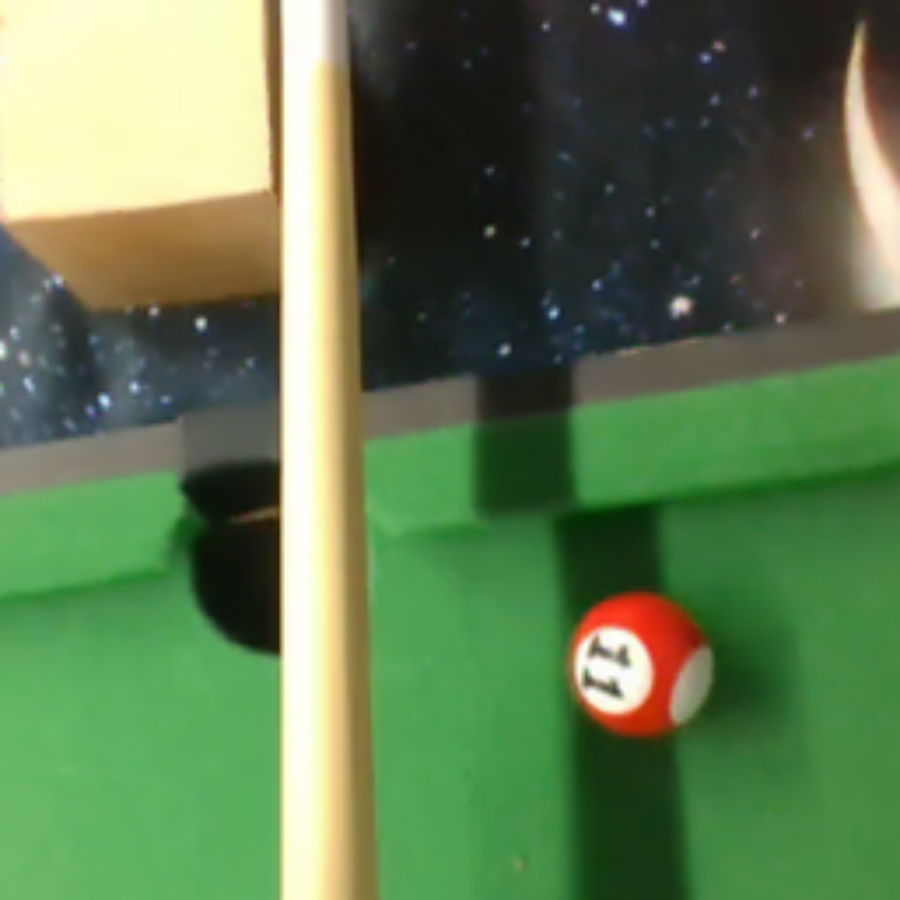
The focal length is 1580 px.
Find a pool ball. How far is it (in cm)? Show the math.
Position in the image: (639, 642)
Edge pixels: (589, 616), (691, 717)
Span in pixels = sqrt((691 - 589)**2 + (717 - 616)**2) = 144 px
Actual span ~ 2.4 cm
Depth = focal length * actual span / span in pixels = 1580 * 2.4 / 144 = 26.3 cm
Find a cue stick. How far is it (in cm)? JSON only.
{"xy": [327, 800], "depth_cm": 17.6}
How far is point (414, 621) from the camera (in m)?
0.300
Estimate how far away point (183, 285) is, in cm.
36.1
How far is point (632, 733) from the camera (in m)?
0.275
